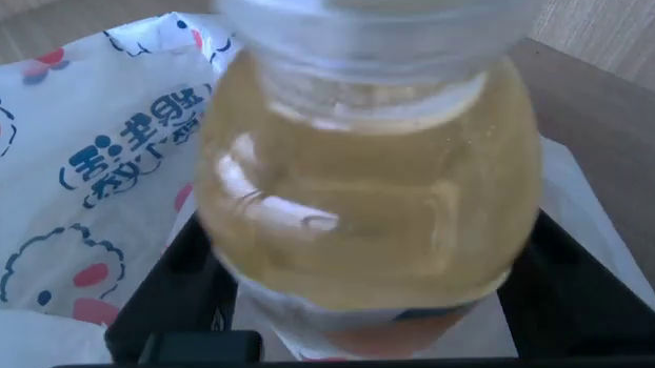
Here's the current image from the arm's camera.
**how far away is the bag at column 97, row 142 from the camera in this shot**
approx. 8.6 inches

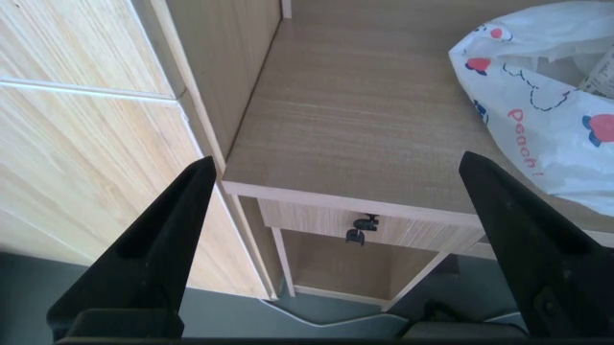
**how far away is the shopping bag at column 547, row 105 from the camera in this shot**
approx. 12.0 inches

